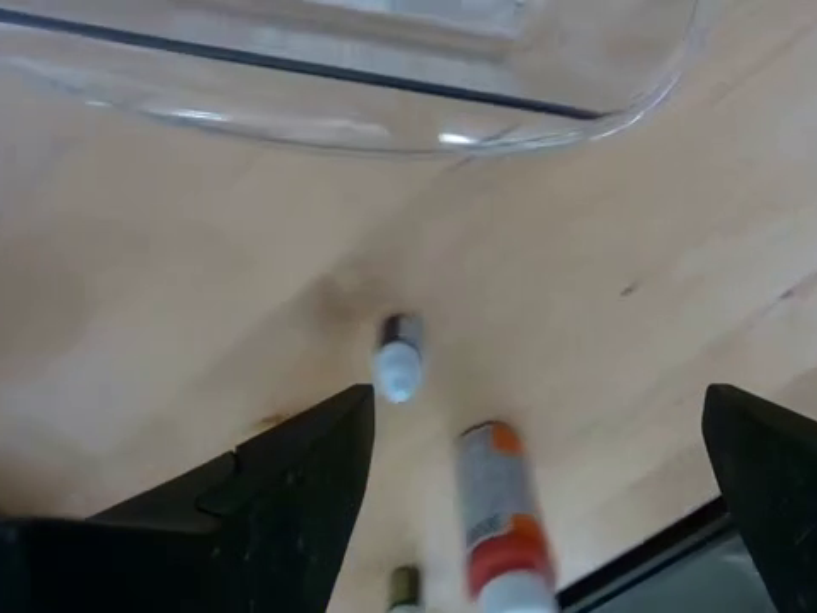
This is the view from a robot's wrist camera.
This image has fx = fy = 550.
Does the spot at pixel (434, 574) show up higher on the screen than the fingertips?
No.
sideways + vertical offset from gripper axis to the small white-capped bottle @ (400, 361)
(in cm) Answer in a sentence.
Aligning the claw with the small white-capped bottle @ (400, 361) in gripper coordinates takes 3.8 cm to the left and 3.5 cm down.
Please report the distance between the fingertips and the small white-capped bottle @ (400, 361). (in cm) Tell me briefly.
Looks like 11.0 cm.
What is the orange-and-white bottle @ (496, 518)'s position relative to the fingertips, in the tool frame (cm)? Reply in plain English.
Approximately 0.1 cm to the left, 9.2 cm down and 7.5 cm forward.
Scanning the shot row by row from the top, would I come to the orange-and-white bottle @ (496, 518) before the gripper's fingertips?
No.
